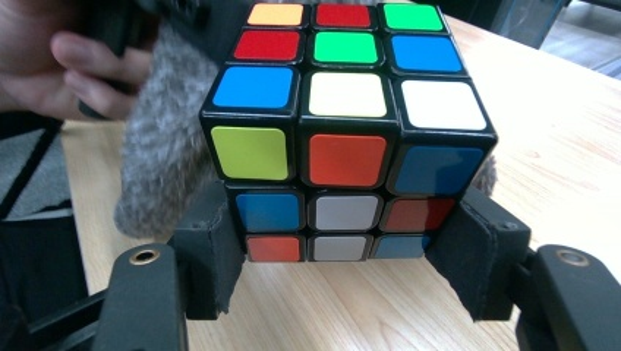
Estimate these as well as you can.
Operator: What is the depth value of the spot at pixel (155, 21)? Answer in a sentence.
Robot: The camera depth at the spot at pixel (155, 21) is 161 mm.
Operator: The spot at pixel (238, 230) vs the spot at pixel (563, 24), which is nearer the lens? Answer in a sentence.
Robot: Of the spot at pixel (238, 230) and the spot at pixel (563, 24), the shallower in depth is the spot at pixel (238, 230).
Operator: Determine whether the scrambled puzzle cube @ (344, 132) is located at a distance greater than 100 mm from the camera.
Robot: Nope.
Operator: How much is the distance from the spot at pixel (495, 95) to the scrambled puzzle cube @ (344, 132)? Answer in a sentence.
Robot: The vector from the spot at pixel (495, 95) to the scrambled puzzle cube @ (344, 132) has a length of 370 mm.
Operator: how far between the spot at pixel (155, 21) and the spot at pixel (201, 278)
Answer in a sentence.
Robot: The Euclidean distance from the spot at pixel (155, 21) to the spot at pixel (201, 278) measures 148 mm.
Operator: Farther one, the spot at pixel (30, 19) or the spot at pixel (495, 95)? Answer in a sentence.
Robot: When the spot at pixel (30, 19) and the spot at pixel (495, 95) are compared by camera distance, the farther is the spot at pixel (495, 95).
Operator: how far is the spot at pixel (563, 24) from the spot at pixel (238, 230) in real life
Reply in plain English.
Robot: Straight-line distance, the spot at pixel (238, 230) to the spot at pixel (563, 24): 3445 mm.
